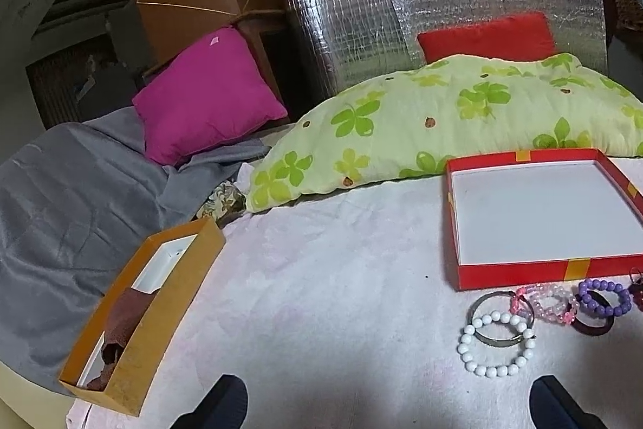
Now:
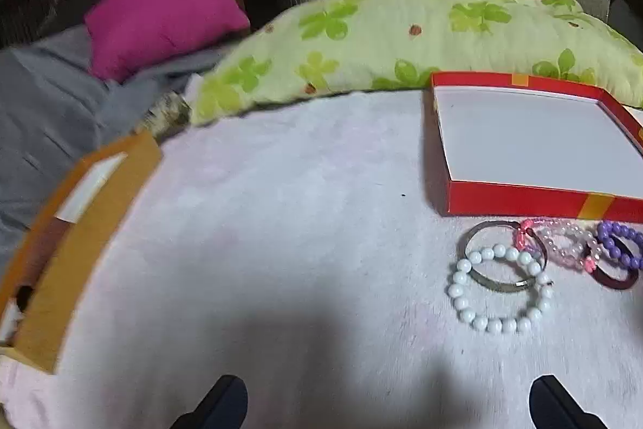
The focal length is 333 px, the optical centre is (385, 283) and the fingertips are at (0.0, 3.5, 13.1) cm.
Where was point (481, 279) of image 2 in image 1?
[483, 338]
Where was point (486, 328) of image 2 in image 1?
[485, 374]
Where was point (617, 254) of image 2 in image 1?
[593, 306]
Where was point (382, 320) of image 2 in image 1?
[410, 373]
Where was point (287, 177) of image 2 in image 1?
[337, 266]
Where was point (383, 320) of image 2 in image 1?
[411, 373]
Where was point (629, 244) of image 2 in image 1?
[608, 296]
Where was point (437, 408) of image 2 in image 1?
out of view
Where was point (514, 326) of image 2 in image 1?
[506, 371]
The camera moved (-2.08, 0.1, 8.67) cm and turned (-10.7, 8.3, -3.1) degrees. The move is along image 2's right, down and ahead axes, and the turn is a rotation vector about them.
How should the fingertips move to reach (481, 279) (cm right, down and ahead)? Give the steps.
In image 1: (483, 338)
Lens distortion: small
Corrected for the turn = (483, 338) rotated by (10.7, -8.3, 3.1) degrees = (430, 278)
Parallax in x = 430 - 481 = -51 px
Pixels from centre = 430 - 385 = 45 px
Depth = (focal length * move right - pixels from centre * move ahead) / parallax = (333 * (-2.08) - 45 * 8.67) / (-51) = (-692.64 - 390.15) / (-51) = -1082.79 / (-51) = 21.2 cm
Right of the camera ≈ 6.3 cm
Down from the camera ≈ -0.3 cm
From the fingertips = (right, down, depth) - fingertips = (6.3, -0.3, 21.2) - (0.0, 3.5, 13.1) = (6.3, -3.8, 8.1) cm
Between the fingers? no
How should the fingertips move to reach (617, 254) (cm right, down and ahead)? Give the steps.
In image 1: (593, 306)
Lens distortion: too large to triangulate
Estimated depth ≈ 20.7 cm
Right of the camera ≈ 17.5 cm
Down from the camera ≈ -2.2 cm
From the fingertips = (right, down, depth) - fingertips = (17.5, -2.2, 20.7) - (0.0, 3.5, 13.1) = (17.5, -5.7, 7.6) cm
Between the fingers? no
